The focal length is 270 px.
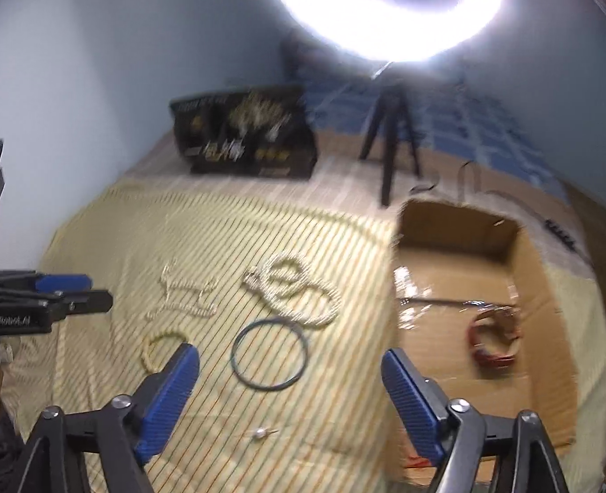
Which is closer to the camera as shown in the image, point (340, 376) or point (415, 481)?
point (415, 481)

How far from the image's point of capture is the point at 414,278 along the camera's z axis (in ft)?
0.901

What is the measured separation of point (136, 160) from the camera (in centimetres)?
54.6

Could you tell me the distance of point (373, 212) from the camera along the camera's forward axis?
0.366 m

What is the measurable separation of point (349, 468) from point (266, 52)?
46.78 inches

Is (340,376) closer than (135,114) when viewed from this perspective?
Yes

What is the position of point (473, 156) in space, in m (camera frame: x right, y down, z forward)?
(0.392, -0.214, 0.515)

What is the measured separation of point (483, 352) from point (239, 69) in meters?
0.982

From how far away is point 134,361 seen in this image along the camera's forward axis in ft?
0.755

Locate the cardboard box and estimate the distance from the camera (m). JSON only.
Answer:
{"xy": [464, 319], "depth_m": 0.238}

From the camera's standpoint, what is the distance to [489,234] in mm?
276

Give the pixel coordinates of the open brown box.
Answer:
(540, 276)

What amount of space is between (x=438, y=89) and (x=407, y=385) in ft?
3.726

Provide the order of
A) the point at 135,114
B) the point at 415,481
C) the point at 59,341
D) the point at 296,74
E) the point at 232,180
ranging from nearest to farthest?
the point at 415,481
the point at 59,341
the point at 232,180
the point at 135,114
the point at 296,74

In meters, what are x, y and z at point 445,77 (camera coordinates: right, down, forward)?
(0.547, -0.659, 0.796)

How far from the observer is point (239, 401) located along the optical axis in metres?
0.204

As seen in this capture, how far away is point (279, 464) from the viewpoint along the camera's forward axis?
6.55 inches

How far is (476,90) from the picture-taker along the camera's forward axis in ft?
3.519

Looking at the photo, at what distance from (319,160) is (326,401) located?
385 millimetres
